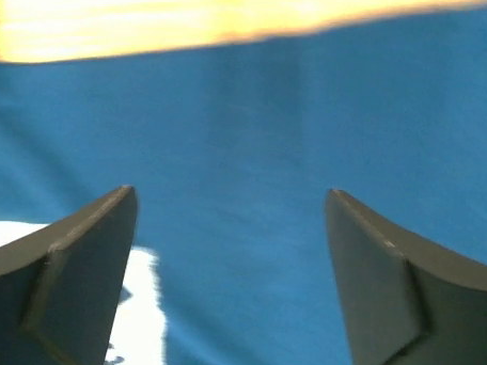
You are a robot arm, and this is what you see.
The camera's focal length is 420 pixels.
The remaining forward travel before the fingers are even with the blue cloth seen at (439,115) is 8.1 cm.
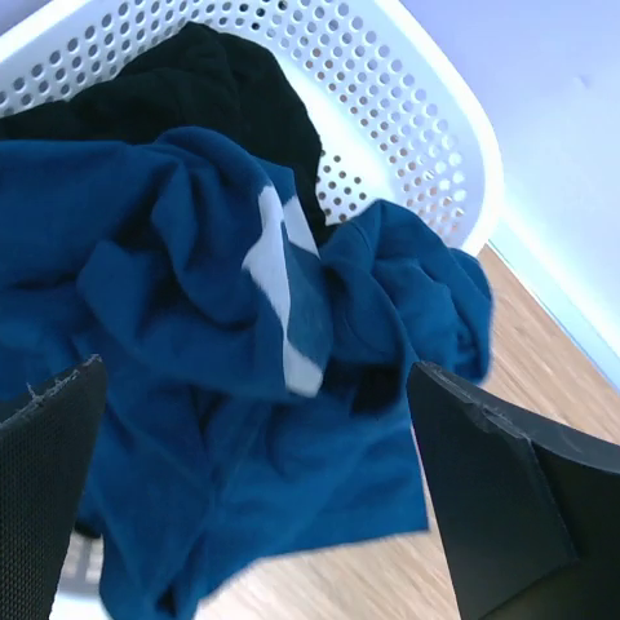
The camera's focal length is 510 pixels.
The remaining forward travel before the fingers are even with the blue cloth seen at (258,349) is 2.1 cm.
